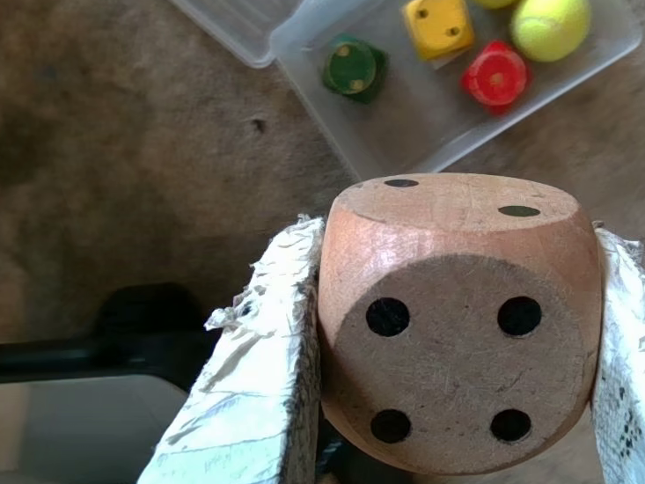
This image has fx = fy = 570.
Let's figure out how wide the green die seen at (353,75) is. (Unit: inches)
2.2 in

